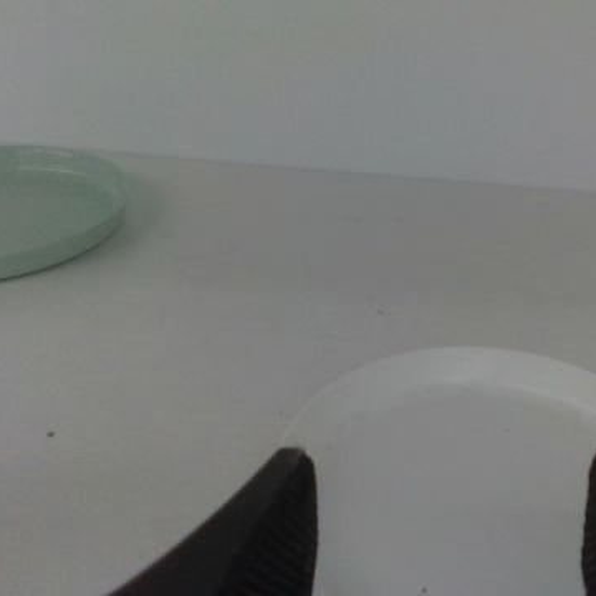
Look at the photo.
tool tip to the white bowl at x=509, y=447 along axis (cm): 20.7
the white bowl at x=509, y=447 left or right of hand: right
